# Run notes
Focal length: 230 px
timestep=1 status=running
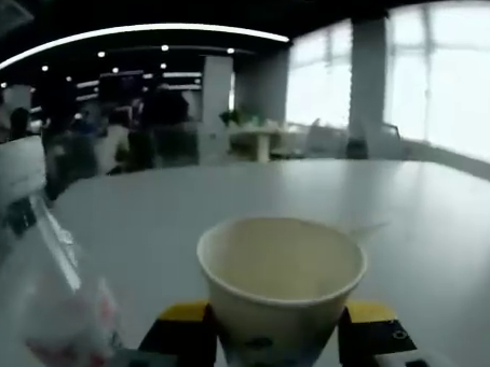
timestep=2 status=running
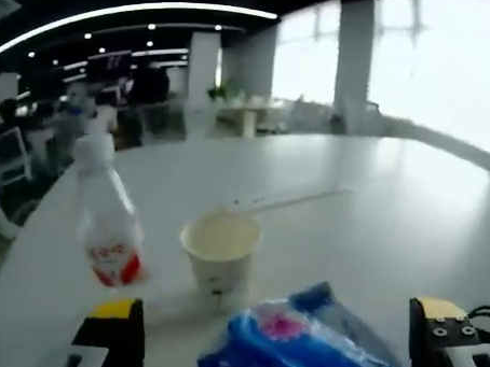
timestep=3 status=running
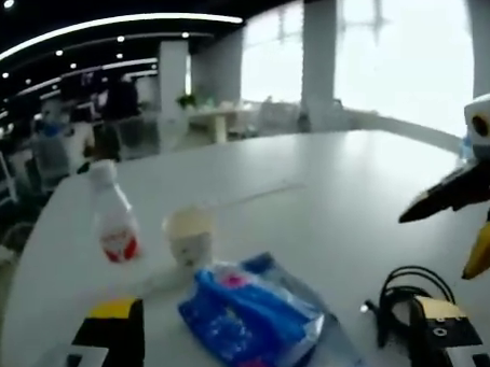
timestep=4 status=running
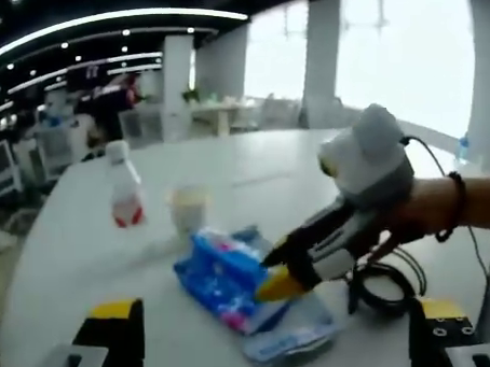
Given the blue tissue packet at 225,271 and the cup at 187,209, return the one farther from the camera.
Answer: The cup is the farther one.
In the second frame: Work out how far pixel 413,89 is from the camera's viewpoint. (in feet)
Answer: Estimated at 6.0 feet.
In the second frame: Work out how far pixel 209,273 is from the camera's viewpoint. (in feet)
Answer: 0.6 feet or so.
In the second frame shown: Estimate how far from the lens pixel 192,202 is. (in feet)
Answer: Its depth is about 1.4 feet.
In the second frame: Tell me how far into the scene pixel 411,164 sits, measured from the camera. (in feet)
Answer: Around 2.5 feet.
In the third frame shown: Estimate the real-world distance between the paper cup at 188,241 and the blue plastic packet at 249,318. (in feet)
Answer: Roughly 0.4 feet.
